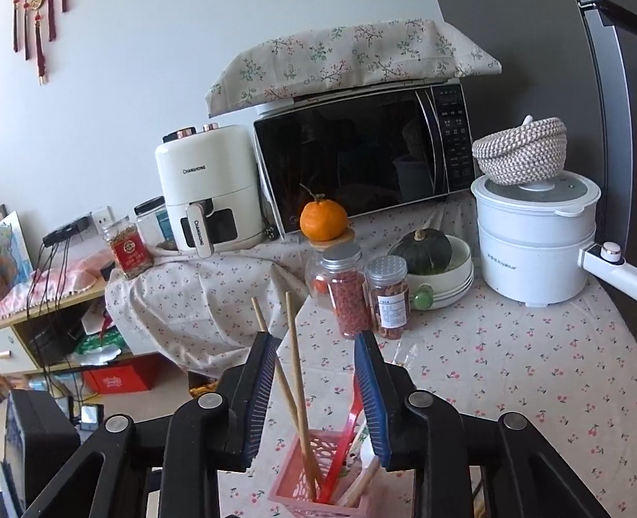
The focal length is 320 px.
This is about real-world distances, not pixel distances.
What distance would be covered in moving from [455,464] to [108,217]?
114.7cm

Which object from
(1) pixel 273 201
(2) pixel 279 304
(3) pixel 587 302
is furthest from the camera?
(2) pixel 279 304

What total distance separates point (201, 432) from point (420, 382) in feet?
1.24

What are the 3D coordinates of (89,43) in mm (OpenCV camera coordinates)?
(-768, -725, 672)

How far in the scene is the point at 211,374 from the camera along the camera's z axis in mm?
734

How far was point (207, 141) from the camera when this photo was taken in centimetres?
61.9

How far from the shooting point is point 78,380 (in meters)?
0.84

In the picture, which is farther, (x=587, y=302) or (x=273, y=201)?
(x=273, y=201)

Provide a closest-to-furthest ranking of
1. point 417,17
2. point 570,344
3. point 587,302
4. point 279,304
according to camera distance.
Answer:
1. point 570,344
2. point 587,302
3. point 279,304
4. point 417,17

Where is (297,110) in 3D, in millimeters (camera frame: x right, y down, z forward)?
(-40, -281, 556)

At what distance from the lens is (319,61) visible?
1.665 feet

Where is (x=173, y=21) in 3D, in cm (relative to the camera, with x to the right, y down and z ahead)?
(-44.4, -73.1, 70.1)

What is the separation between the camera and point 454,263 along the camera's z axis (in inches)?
20.12

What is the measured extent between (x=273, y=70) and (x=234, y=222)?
340mm

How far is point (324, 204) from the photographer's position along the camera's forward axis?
0.54m

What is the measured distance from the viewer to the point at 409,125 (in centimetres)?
58.4

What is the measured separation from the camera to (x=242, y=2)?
2.319 feet

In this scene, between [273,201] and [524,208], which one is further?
[273,201]

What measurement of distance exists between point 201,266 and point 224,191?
17.8 centimetres

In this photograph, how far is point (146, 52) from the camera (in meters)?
0.73

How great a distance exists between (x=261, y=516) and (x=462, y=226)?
71.8 cm

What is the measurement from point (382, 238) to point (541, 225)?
0.38m

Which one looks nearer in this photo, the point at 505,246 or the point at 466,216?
the point at 505,246
